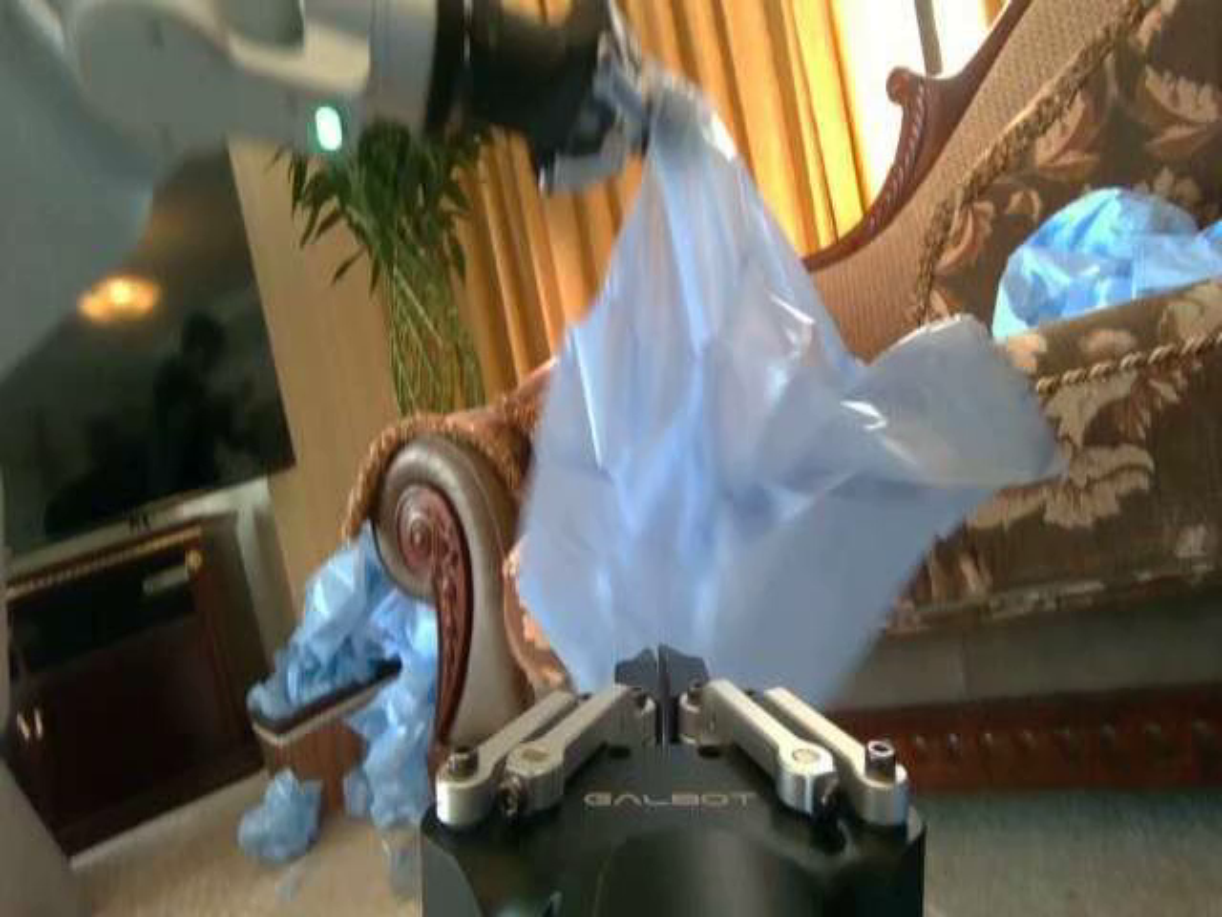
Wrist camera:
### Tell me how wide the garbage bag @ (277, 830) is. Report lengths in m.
Close to 0.13m.

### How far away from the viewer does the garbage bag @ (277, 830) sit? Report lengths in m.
Estimated at 1.34m.

